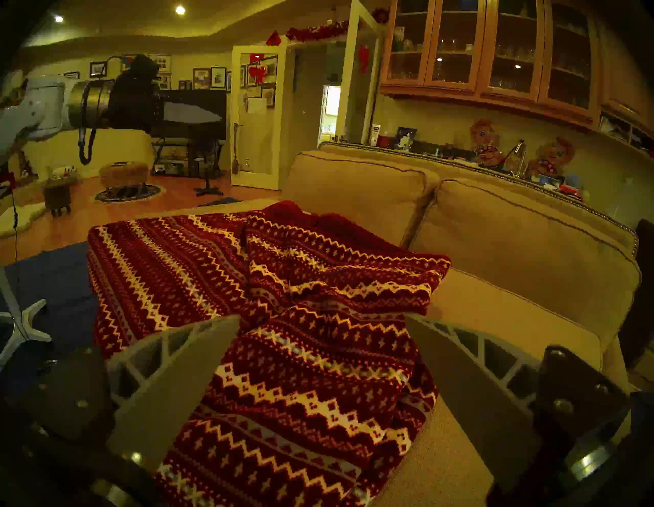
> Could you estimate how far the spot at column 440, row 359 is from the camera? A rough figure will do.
~84 millimeters
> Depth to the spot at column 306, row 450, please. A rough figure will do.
~211 millimeters
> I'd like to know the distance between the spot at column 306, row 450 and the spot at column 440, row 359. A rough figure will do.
~203 millimeters
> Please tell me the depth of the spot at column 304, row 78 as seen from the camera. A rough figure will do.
~3414 millimeters
